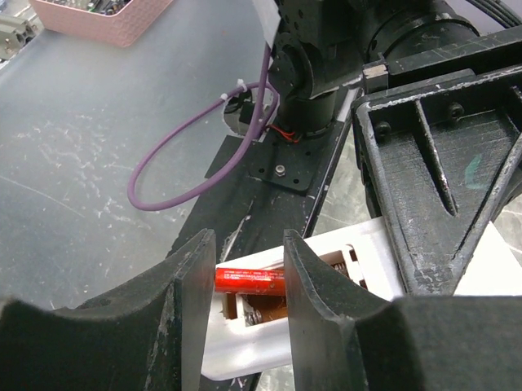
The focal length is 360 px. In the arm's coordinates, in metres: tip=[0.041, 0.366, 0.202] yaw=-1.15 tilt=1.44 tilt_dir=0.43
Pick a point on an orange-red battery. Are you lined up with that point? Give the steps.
Orange-red battery: pixel (244, 281)
Spot straight below the gripper: (250, 250)
Error right in the picture ≈ -0.002 m
Error up in the picture ≈ -0.017 m
Picture right, in the arm's axes = (cos(yaw), sin(yaw)) = (cos(-1.15), sin(-1.15)) = (0.408, -0.913)
Picture up, in the arm's axes = (-sin(yaw), cos(yaw)) = (0.913, 0.408)
Move = error right * picture right + error up * picture up = -0.002 * (0.408, -0.913) + (-0.017) * (0.913, 0.408) = (-0.016, -0.005) m
Target = tip + move = (0.041, 0.366) + (-0.016, -0.005) = (0.025, 0.361) m
Length of the move = sqrt((-0.016)^2 + (-0.005)^2) = 0.017 m
Lined up (within 0.02 m)? 0.017 < 0.02, so yes
